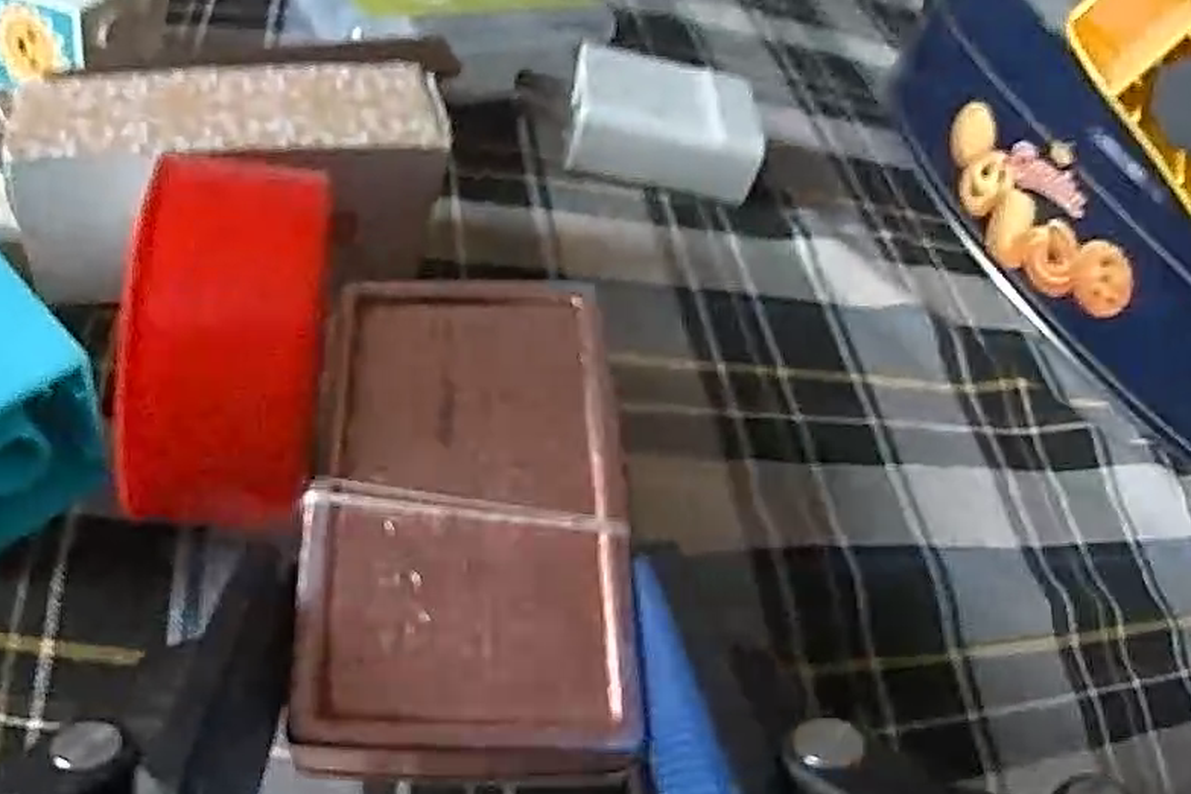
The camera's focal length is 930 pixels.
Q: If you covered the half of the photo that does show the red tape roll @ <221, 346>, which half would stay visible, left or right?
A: right
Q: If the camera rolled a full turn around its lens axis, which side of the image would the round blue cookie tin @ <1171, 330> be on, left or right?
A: right
